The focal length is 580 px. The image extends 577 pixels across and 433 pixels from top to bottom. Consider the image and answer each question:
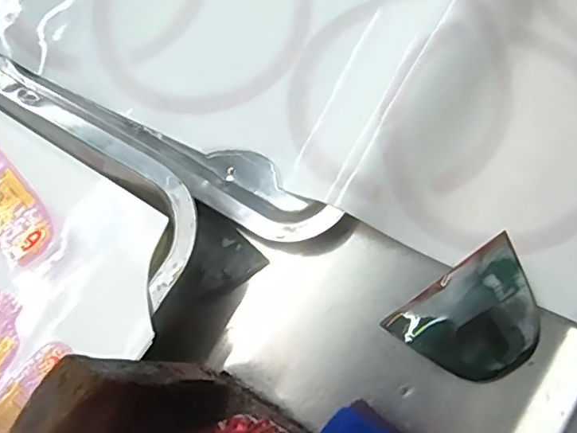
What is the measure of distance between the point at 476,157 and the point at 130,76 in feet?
0.74

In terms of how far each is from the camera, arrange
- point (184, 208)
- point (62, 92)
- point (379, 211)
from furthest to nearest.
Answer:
point (62, 92) → point (379, 211) → point (184, 208)

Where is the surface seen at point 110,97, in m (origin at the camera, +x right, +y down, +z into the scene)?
(-0.115, -0.077, 0.380)

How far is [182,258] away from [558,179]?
0.722 feet

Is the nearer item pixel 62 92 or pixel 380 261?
pixel 380 261

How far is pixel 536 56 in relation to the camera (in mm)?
346

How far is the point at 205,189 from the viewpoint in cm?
34.1

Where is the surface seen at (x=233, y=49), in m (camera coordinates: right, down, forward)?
(-0.036, -0.109, 0.381)

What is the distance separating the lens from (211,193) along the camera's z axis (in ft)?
1.11

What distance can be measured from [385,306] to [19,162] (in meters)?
0.22

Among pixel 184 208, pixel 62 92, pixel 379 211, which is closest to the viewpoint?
pixel 184 208

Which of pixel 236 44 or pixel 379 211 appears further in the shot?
pixel 236 44

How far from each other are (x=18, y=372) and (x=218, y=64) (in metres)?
0.21

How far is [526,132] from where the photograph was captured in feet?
1.12

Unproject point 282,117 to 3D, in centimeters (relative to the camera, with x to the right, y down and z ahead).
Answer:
(-0.3, -6.2, 36.2)

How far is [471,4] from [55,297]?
0.28 meters

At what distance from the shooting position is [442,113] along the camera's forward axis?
0.34 m

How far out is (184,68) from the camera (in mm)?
384

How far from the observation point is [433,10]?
0.35m

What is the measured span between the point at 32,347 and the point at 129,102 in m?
0.17

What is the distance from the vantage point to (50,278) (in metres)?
0.30

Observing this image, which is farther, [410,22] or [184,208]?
[410,22]

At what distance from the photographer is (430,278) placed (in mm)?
331
